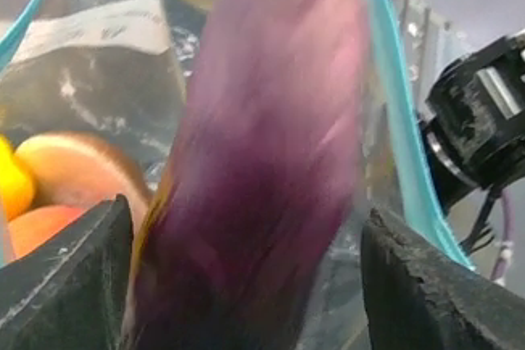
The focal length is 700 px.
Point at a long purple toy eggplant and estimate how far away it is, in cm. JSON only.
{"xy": [252, 204], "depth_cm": 13.0}
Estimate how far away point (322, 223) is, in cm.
13.2
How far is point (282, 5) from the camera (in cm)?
12.1
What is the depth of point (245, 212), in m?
0.130
